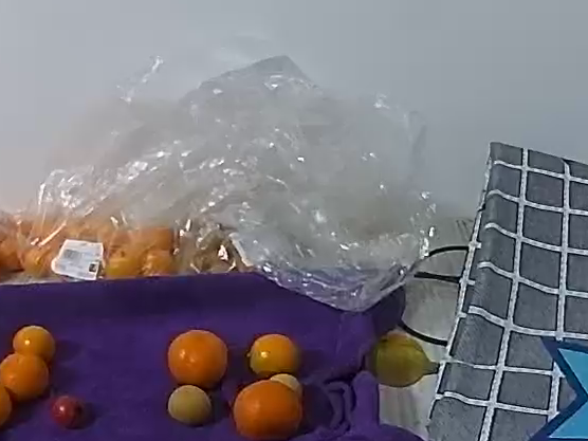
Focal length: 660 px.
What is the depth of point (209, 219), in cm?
59.2
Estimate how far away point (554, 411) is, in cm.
38.5
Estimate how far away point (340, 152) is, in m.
0.516
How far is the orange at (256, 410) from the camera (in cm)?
41.1
